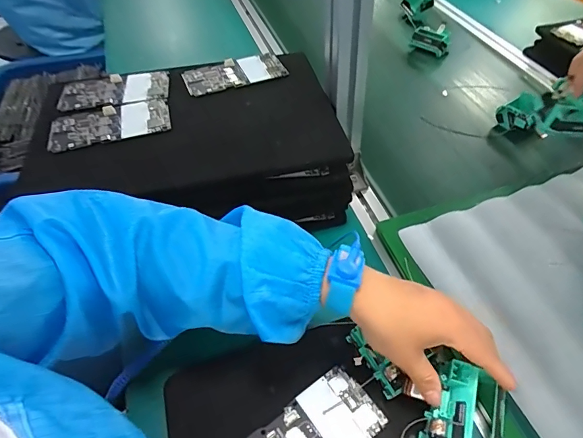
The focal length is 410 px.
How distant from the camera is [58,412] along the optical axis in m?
0.25

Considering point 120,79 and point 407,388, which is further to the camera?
point 120,79

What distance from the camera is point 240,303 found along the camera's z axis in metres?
0.34

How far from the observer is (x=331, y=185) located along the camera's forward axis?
0.46 m

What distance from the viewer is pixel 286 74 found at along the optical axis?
21.49 inches

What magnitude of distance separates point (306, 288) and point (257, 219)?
69 millimetres

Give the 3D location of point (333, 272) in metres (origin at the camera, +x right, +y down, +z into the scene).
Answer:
(0.033, 0.041, 0.315)

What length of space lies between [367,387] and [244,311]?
0.442 ft

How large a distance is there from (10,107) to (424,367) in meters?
0.95

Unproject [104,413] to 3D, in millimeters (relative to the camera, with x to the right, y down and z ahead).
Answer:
(-121, 126, 276)

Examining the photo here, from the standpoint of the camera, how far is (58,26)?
123.8 centimetres

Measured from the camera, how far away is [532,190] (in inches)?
20.42

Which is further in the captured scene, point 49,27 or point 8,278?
point 49,27

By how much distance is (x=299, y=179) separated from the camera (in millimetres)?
453

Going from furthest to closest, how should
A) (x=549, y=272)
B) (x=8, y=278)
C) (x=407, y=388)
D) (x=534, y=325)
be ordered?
(x=549, y=272) > (x=534, y=325) > (x=407, y=388) > (x=8, y=278)

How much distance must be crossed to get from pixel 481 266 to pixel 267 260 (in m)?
0.27

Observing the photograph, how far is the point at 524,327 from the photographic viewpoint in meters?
0.40

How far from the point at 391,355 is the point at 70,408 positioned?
0.23 metres

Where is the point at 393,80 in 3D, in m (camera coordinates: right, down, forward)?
(0.232, -0.312, 0.922)

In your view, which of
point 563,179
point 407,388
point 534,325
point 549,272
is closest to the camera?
point 407,388

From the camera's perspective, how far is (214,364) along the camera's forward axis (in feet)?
1.35

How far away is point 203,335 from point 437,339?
22.7 centimetres

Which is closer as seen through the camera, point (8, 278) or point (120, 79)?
point (8, 278)
